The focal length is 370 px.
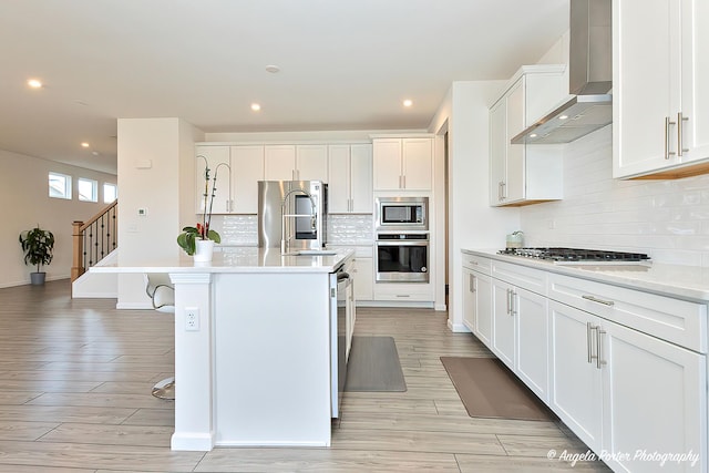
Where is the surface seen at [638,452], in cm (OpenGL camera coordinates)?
(102, -78, -134)

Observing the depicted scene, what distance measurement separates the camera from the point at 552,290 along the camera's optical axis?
1975 mm

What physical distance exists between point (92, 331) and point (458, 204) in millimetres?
4152

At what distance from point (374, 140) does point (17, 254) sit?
24.4 feet

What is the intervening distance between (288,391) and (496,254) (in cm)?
186

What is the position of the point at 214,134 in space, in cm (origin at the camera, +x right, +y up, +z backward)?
(-223, 162, -593)

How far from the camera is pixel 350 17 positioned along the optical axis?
2.79 metres

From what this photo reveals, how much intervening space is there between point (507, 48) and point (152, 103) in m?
4.06

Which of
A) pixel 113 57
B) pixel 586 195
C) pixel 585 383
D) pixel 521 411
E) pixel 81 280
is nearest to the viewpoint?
pixel 585 383

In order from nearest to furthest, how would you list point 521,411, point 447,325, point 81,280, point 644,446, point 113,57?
1. point 644,446
2. point 521,411
3. point 113,57
4. point 447,325
5. point 81,280

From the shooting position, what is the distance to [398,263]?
16.7 feet

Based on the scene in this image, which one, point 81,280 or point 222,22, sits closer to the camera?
point 222,22

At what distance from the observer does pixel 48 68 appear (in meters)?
3.60

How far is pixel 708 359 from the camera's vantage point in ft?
3.51

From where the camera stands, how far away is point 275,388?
1863 millimetres

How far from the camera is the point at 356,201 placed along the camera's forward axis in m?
5.41

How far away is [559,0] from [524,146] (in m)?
1.04

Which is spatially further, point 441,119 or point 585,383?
point 441,119

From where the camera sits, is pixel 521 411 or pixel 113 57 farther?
pixel 113 57

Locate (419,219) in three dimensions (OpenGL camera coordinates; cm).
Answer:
(88, 23, -504)

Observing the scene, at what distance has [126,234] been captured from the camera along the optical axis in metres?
5.18

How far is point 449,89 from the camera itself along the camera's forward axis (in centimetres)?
414

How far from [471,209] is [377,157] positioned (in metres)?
1.67
